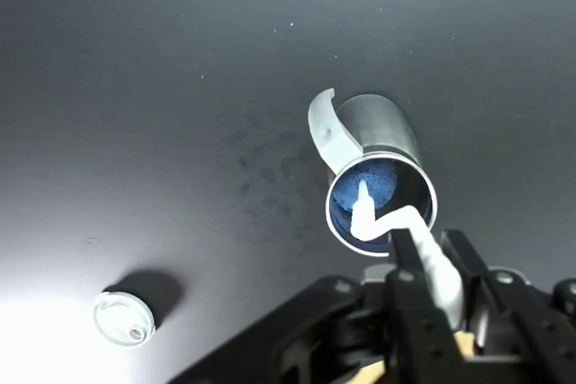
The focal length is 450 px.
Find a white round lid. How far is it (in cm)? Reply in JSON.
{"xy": [123, 317], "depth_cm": 63.6}
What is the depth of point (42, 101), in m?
0.529
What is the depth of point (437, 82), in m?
0.526
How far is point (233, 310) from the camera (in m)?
0.649
